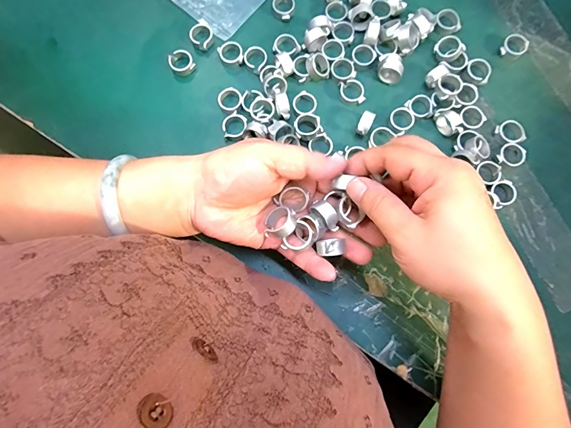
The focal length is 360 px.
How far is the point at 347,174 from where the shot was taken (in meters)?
0.24

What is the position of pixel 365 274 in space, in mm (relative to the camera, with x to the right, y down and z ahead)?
(66, 49, 294)

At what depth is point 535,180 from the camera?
12.15 inches

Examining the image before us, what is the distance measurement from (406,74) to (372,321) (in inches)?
8.77

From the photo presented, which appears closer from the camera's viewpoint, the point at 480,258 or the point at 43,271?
the point at 43,271

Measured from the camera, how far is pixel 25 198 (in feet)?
0.76

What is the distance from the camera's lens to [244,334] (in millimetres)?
200

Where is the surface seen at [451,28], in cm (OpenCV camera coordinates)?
(15.2, -17.0, 32.8)

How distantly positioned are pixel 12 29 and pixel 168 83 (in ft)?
0.51

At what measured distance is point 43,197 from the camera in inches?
9.23

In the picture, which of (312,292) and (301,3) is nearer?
(312,292)

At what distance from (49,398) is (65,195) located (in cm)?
14.6

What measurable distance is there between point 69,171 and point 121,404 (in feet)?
0.56

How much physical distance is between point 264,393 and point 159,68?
292 mm

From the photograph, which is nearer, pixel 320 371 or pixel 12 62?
pixel 320 371

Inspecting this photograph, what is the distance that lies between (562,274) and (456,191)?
0.18 metres

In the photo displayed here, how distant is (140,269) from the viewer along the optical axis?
7.22 inches

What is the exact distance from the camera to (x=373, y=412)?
0.654 feet

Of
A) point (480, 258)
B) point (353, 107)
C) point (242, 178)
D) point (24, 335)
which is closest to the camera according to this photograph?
point (24, 335)

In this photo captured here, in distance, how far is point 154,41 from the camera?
13.20 inches

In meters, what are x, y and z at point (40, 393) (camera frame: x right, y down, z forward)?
(-0.087, 0.064, 0.128)

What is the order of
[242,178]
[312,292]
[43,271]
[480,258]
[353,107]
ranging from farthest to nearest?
[353,107] > [312,292] > [242,178] > [480,258] > [43,271]

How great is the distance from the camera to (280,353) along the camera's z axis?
194mm
